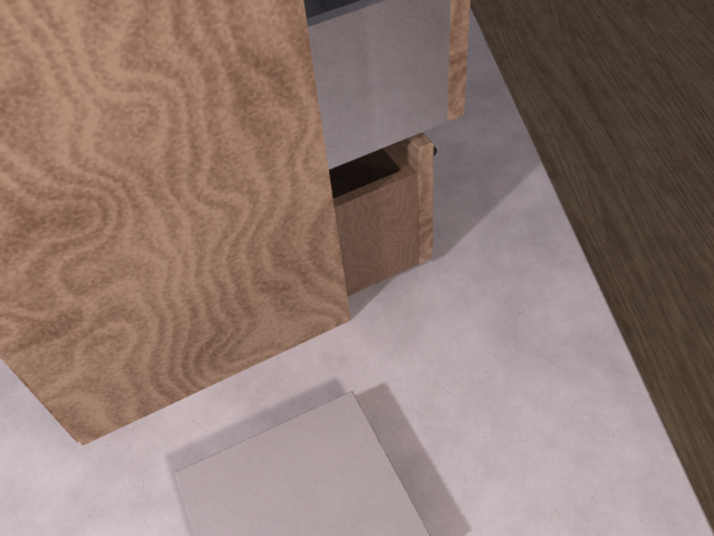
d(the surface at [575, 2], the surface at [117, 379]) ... 222.6 cm
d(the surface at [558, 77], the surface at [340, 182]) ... 158.4 cm
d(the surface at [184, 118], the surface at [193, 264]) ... 10.2 cm
